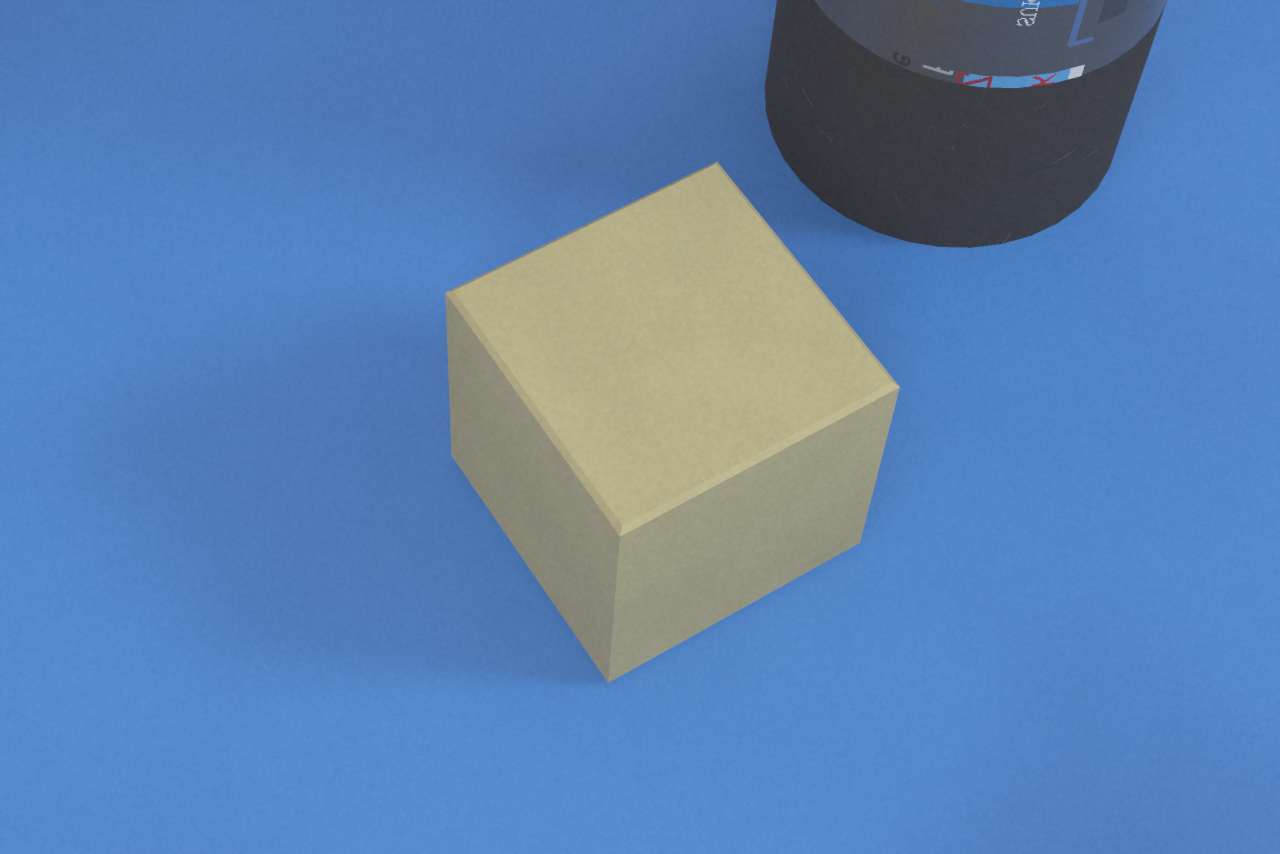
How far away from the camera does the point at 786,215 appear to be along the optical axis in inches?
15.31

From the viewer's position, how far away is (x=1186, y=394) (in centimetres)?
37.4

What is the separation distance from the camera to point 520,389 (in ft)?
1.038

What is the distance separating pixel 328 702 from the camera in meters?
0.339

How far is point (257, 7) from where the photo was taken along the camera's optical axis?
40.7cm

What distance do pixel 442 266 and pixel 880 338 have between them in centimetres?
7.0

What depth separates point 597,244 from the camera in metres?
0.329

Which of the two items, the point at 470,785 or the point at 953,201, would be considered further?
the point at 953,201

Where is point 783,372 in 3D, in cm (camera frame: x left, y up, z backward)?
(-1.9, 0.7, -31.9)

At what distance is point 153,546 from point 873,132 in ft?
0.413

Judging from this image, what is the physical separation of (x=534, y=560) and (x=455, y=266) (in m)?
0.058

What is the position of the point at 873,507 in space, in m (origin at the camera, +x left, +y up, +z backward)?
(-0.035, -0.012, -0.360)

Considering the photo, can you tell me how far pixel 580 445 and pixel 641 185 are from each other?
0.090 metres

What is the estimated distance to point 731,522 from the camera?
0.323m

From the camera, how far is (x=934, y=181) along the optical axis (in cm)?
37.3

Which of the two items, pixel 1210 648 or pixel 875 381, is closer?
pixel 875 381

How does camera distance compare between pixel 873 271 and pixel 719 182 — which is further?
pixel 873 271
